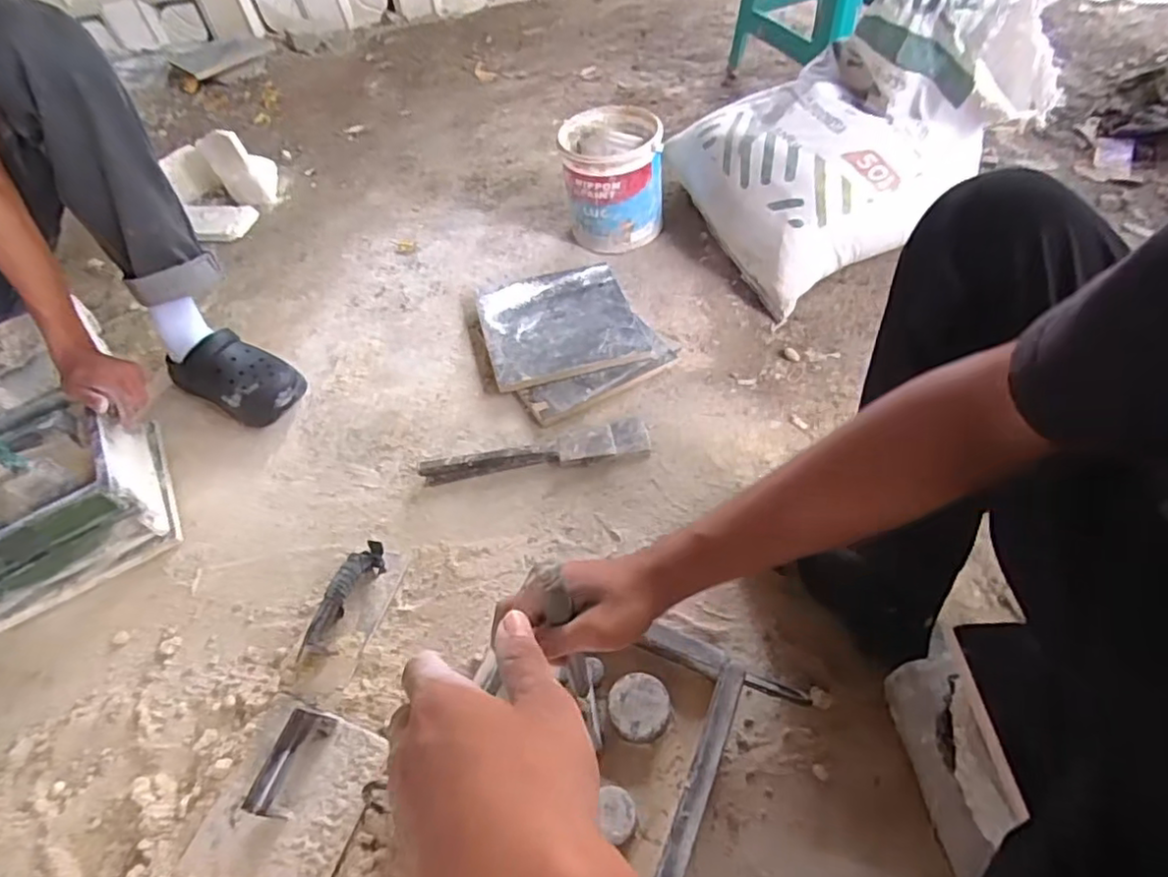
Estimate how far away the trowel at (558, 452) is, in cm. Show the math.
Edges: (425, 481), (648, 433)
True size ≈ 33.4 cm
Size in pixels = √((648 − 425)² + (481 − 433)²) = 228 px
Focal length ≈ 630 px
Depth = focal length × true size ÷ size in pixels = 630 × 33.4 ÷ 228 = 92.3 cm
